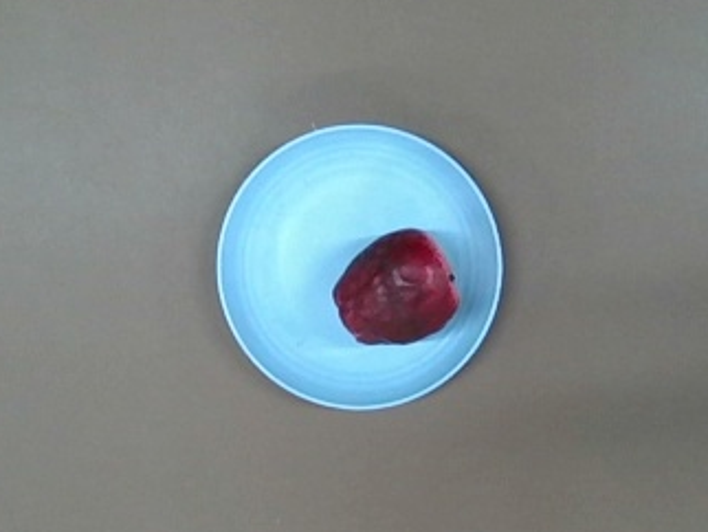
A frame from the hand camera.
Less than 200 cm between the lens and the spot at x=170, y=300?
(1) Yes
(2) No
(1)

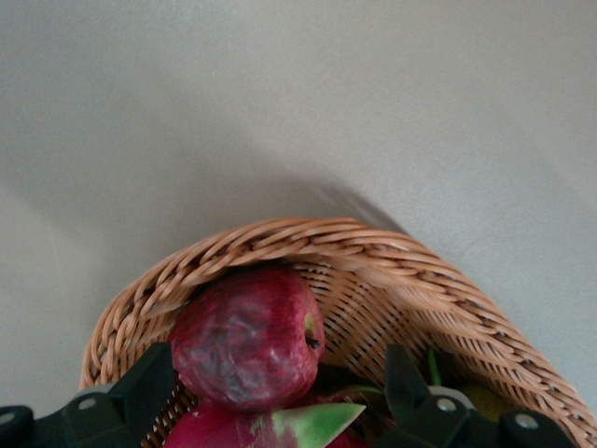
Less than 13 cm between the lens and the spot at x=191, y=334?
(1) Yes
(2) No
(2)

